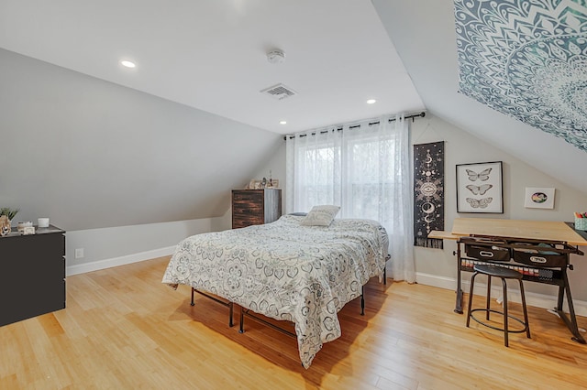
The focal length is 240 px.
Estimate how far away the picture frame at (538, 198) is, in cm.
269.3
